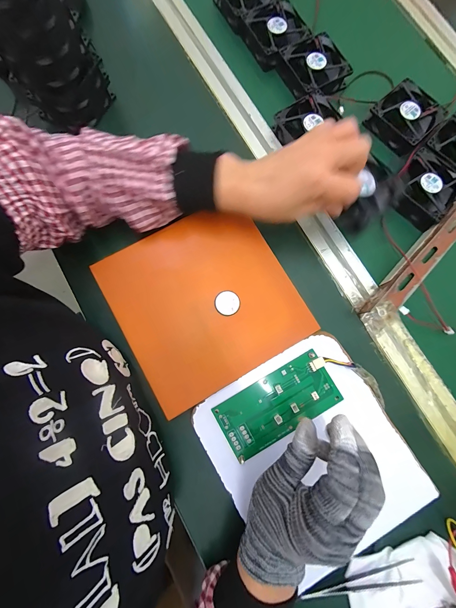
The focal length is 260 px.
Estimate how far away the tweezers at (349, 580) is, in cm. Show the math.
Edges: (300, 598), (422, 580)
Real size across the line of sight ≈ 12.7 cm
Size in the image = √((422 - 300)² + (598 - 580)²) = 123 px
Distance = focal length · real size / size in the image = 260 · 12.7 / 123 = 26.8 cm
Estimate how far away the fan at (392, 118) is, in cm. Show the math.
Edges: (427, 93), (381, 142)
Real size across the line of sight ≈ 9.5 cm
Size in the image = √((427 - 381)² + (142 - 93)²) = 67 px
Distance = focal length · real size / size in the image = 260 · 9.5 / 67 = 36.9 cm
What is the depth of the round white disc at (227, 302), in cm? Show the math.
Edges: (214, 303), (240, 303)
Real size across the line of sight ≈ 3.1 cm
Size in the image = 240 - 214 = 26 px
Distance = focal length · real size / size in the image = 260 · 3.1 / 26 = 31.0 cm
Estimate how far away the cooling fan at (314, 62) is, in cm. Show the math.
Edges: (297, 42), (332, 94)
Real size across the line of sight ≈ 9.1 cm
Size in the image = √((332 - 297)² + (94 - 42)²) = 63 px
Distance = focal length · real size / size in the image = 260 · 9.1 / 63 = 37.6 cm
